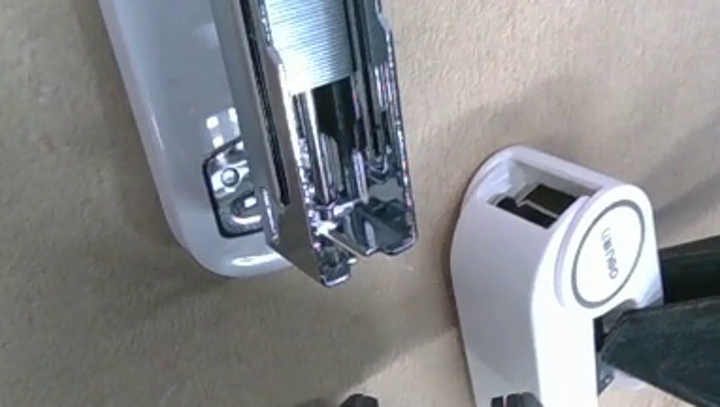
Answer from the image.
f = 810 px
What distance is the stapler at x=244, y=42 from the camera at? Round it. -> 4 inches
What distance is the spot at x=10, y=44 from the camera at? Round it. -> 4 inches
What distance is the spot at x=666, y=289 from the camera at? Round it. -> 6 inches
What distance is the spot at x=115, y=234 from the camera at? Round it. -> 5 inches
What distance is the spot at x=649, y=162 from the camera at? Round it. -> 7 inches
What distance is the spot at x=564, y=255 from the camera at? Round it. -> 5 inches
